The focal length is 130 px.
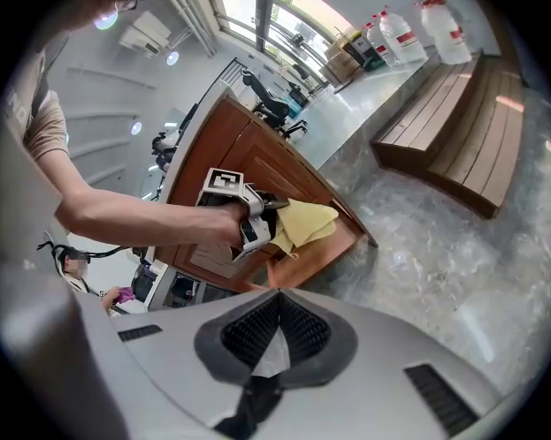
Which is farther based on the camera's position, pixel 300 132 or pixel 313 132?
pixel 300 132

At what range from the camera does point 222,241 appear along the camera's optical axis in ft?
0.662

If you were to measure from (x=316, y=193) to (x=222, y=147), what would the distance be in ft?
0.845

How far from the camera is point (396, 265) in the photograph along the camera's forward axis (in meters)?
0.411

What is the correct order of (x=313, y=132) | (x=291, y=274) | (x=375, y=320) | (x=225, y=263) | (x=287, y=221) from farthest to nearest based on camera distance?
(x=313, y=132)
(x=291, y=274)
(x=225, y=263)
(x=287, y=221)
(x=375, y=320)

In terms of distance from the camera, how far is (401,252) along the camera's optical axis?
0.418 meters

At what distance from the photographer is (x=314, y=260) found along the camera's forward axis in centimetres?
62.1

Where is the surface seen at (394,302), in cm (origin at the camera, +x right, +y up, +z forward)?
(44.9, -31.4, 34.9)

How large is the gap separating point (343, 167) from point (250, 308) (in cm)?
82.7

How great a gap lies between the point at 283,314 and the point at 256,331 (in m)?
0.028

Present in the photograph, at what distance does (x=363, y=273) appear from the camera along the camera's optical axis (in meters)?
0.514

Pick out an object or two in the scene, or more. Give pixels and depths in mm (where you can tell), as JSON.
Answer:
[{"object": "cabinet", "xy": [245, 152], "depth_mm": 275}, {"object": "wooden bench", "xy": [462, 129]}, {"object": "cloth", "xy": [306, 221], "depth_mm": 317}]

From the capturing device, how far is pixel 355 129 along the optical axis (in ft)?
1.937

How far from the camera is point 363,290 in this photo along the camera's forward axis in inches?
18.67

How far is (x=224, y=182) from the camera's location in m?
0.215

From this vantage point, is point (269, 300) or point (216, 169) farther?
point (216, 169)

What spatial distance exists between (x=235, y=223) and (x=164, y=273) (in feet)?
3.413

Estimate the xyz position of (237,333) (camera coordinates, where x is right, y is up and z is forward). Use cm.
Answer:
(-2.2, -6.4, 6.0)
